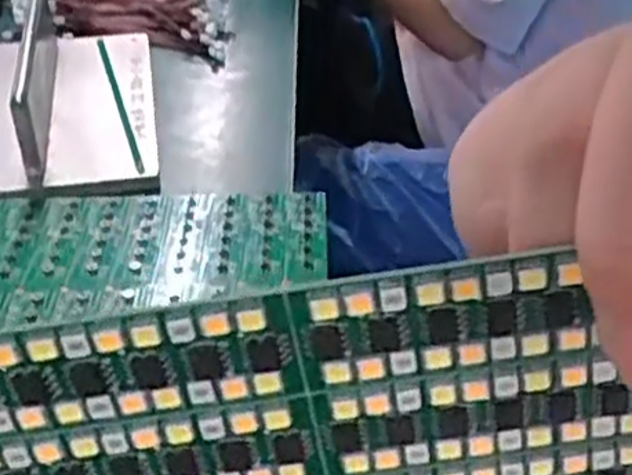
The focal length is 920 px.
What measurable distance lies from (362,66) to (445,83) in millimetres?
110

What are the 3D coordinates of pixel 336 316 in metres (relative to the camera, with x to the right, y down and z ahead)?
(0.003, 0.010, 0.117)

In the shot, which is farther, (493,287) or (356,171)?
(356,171)

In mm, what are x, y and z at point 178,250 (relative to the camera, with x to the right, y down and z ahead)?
(-73, 7, 494)

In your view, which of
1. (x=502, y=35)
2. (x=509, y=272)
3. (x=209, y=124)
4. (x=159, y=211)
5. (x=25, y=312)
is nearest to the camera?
(x=509, y=272)

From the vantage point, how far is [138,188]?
0.545 m

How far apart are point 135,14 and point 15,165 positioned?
0.712 ft

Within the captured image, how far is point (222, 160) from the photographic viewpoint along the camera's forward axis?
584mm

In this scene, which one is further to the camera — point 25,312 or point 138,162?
point 138,162

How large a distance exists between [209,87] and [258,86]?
3.7cm

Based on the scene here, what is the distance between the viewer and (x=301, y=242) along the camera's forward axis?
496 millimetres

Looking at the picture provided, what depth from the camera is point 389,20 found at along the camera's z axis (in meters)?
0.910

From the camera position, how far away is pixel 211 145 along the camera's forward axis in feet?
1.969

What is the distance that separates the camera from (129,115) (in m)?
0.608

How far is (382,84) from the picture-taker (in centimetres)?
98.6

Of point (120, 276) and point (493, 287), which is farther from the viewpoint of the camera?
point (120, 276)

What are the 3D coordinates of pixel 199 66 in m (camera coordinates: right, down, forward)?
(-0.086, -0.126, 0.684)

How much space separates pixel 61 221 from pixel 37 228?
0.013m

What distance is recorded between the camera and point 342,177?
887mm

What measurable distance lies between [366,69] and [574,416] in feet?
2.913

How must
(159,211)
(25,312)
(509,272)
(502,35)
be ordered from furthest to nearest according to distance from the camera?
(502,35), (159,211), (25,312), (509,272)

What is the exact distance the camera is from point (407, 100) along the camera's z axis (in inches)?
38.41

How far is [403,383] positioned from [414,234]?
788 millimetres
